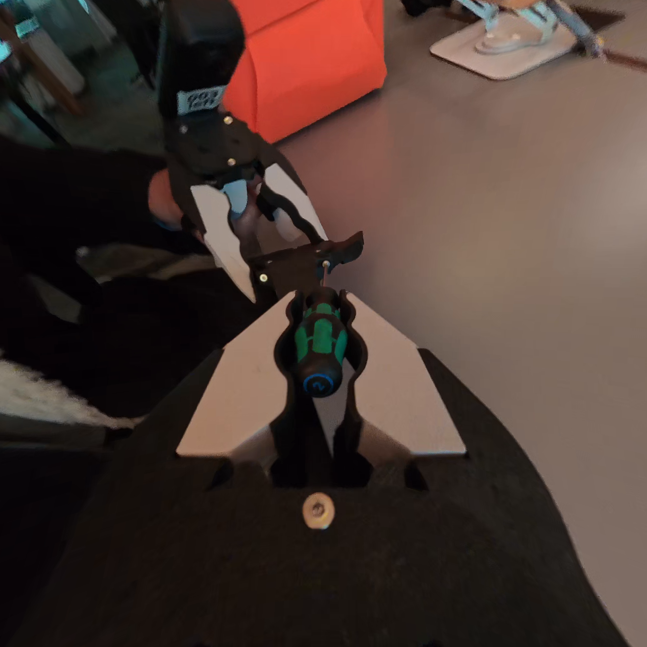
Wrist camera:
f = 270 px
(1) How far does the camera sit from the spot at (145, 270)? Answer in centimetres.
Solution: 156.3 cm
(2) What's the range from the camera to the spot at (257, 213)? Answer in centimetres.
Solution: 28.0 cm
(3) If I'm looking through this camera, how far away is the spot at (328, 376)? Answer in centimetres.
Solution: 8.6 cm
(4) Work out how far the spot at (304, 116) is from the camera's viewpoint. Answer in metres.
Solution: 0.497 m
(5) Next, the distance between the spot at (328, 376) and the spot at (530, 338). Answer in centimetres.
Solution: 24.2 cm
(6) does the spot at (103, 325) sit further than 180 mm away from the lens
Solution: yep
